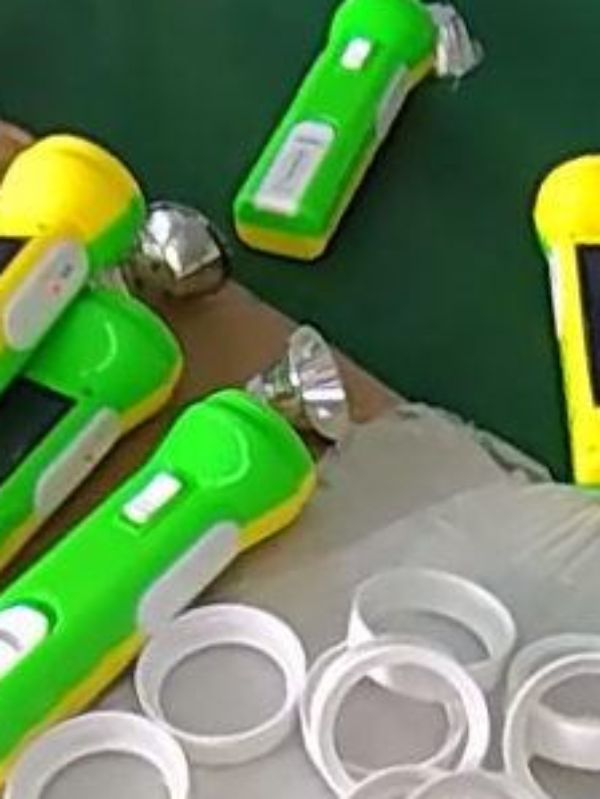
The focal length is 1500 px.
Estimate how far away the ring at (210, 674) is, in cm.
49.2
